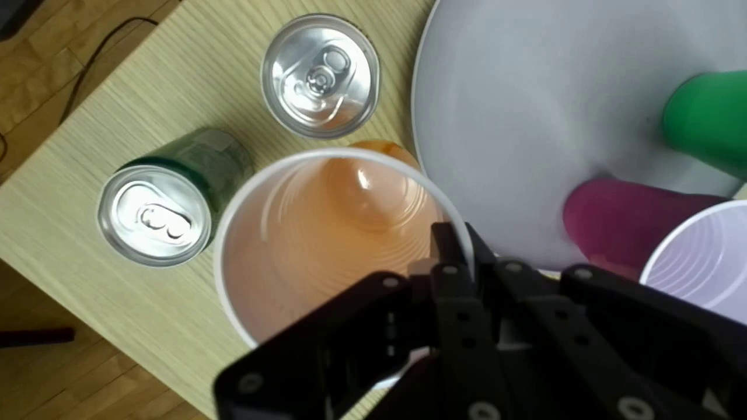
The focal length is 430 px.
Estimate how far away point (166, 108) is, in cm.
29.4
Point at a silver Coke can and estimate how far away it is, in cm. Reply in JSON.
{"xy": [320, 65], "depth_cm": 19.6}
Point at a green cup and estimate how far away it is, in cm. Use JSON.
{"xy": [704, 121], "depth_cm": 27.1}
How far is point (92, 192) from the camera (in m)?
0.312
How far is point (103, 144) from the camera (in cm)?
30.1
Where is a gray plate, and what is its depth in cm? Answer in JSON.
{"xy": [548, 76], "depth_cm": 29.7}
